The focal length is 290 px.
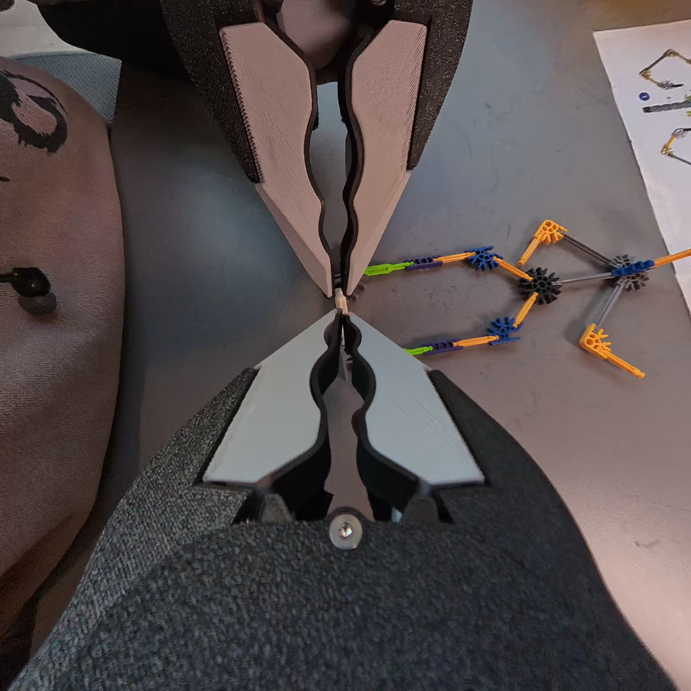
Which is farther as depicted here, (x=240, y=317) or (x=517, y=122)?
(x=517, y=122)

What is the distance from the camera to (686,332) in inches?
6.64

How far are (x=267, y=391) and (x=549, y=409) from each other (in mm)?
159

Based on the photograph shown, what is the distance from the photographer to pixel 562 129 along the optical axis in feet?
0.642

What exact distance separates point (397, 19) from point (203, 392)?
0.588 ft

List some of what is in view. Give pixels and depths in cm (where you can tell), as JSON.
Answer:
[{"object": "printed sheet", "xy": [658, 97], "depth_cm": 19.8}, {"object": "rod", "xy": [340, 301]}]

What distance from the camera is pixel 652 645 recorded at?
14.1cm

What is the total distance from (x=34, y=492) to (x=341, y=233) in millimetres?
192

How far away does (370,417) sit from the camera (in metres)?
0.079

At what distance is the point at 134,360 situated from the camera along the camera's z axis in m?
0.172

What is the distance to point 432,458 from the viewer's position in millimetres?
69

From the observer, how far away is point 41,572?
138 millimetres

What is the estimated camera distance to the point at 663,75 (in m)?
0.201

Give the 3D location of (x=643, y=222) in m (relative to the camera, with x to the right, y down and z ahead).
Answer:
(0.187, -0.077, 0.182)

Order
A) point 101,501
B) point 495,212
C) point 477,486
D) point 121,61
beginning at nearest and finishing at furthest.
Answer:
point 477,486 < point 101,501 < point 495,212 < point 121,61

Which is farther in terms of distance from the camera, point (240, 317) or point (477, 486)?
point (240, 317)

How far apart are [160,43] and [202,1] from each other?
18.1cm

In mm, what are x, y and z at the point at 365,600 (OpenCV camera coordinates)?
(3, 39, 44)
